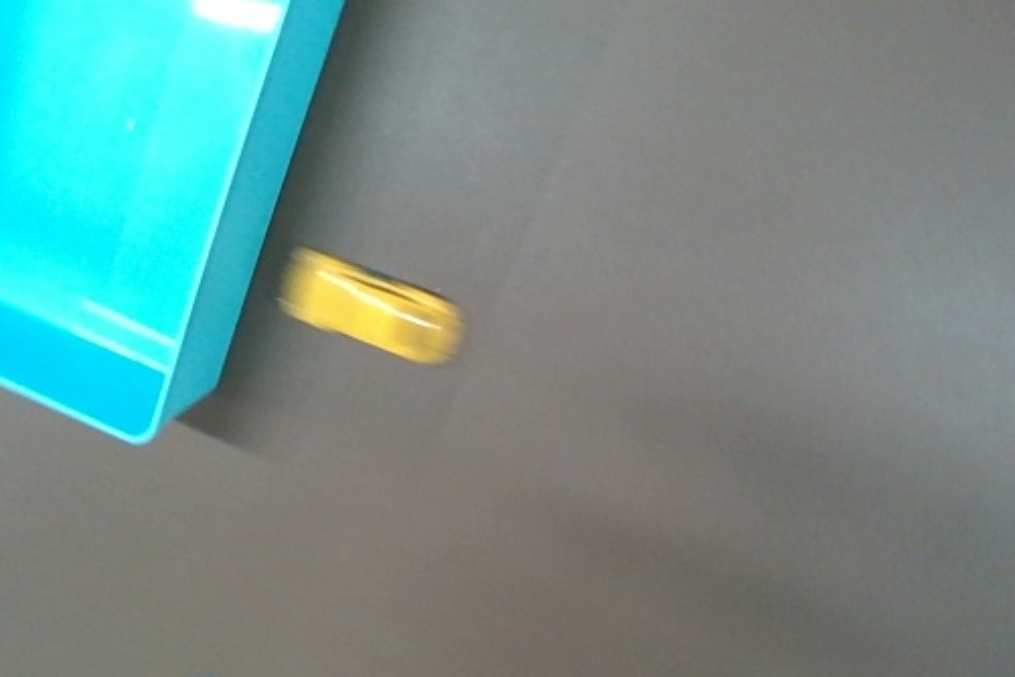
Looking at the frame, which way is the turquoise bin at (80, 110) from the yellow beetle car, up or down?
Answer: up
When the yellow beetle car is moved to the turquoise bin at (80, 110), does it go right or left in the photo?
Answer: left
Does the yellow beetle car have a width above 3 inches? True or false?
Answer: false
